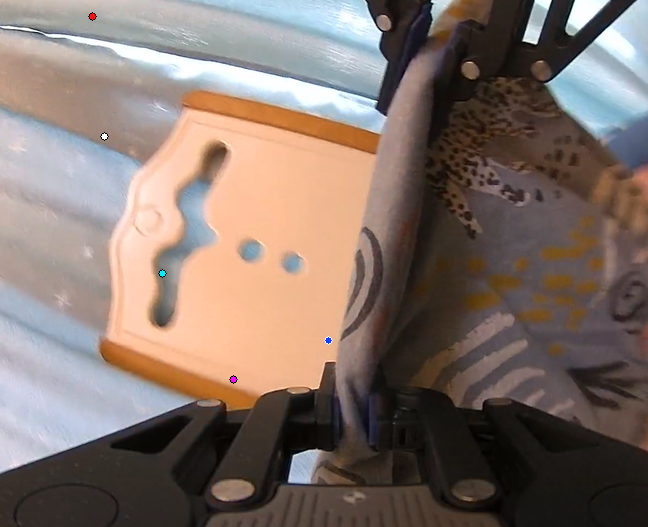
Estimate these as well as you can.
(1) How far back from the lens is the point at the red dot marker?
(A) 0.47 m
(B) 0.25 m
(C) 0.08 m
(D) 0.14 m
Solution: (A) 0.47 m
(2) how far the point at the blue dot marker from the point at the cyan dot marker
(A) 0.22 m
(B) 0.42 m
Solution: (A) 0.22 m
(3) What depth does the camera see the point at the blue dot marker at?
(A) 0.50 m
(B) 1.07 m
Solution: (A) 0.50 m
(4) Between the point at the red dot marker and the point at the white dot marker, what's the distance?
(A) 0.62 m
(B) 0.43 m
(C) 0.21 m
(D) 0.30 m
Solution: (C) 0.21 m
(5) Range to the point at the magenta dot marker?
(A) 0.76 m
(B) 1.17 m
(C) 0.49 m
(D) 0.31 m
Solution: (C) 0.49 m
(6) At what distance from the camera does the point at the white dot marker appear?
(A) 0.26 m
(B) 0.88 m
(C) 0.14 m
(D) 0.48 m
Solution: (D) 0.48 m
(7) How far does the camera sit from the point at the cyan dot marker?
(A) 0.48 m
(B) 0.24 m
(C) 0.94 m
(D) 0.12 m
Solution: (A) 0.48 m
